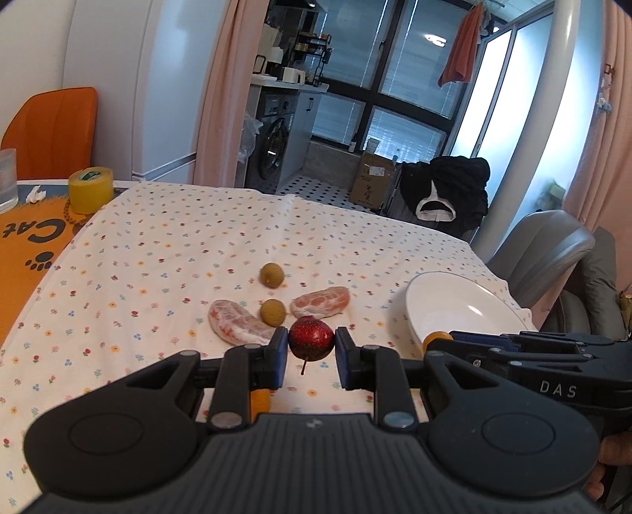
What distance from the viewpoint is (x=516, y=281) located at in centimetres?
104.3

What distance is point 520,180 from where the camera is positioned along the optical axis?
104.9cm

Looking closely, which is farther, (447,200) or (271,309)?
(447,200)

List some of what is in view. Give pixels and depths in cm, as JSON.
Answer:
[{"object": "red fruit", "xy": [311, 338], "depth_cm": 13.5}, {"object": "tabletop", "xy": [166, 244], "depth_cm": 33.7}]

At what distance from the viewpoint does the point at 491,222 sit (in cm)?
120.1

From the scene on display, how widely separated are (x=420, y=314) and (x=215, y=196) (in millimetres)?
370

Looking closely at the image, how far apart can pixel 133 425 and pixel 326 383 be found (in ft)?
0.69

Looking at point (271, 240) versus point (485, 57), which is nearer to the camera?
point (271, 240)

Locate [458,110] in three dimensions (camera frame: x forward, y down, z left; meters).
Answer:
(2.187, -1.413, -1.329)

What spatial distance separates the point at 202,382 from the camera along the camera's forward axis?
88 millimetres

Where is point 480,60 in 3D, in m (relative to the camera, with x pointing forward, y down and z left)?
(1.727, -1.720, -1.410)

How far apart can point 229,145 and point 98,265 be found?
3.440ft

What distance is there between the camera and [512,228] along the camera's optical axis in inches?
45.75

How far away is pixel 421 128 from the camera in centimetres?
243.7

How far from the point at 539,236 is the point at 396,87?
2.00 metres

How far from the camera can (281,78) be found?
1.66 m

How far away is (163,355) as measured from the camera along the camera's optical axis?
219 mm

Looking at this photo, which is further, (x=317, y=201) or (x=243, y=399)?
(x=317, y=201)
